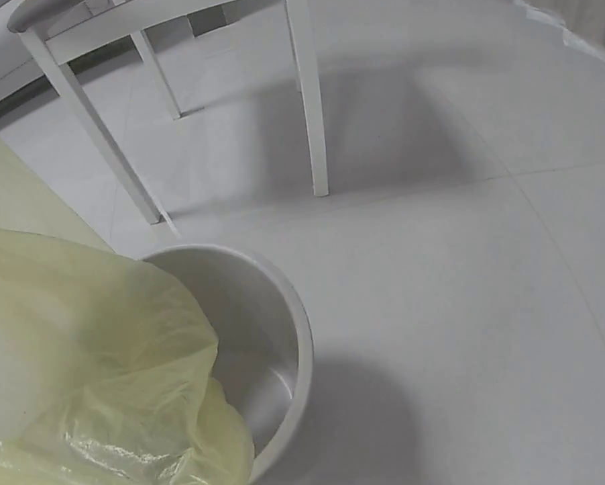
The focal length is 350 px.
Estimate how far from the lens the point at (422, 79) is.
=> 0.856 m.
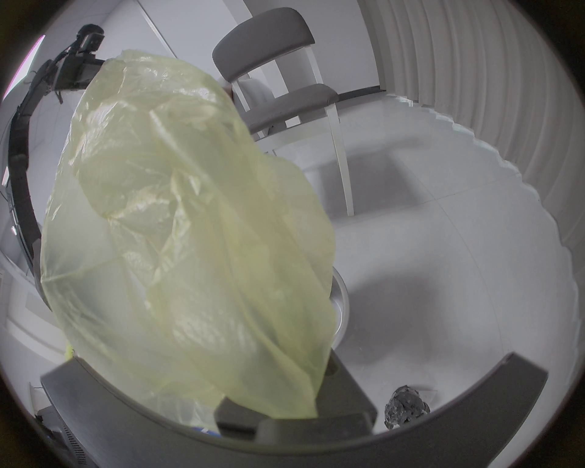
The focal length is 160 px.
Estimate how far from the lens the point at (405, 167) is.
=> 0.627 m.
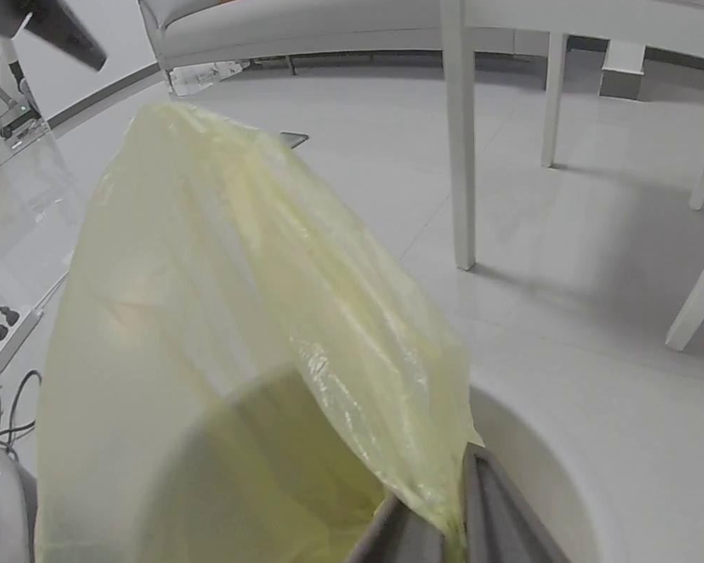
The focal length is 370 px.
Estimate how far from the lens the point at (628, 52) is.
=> 0.800 m.
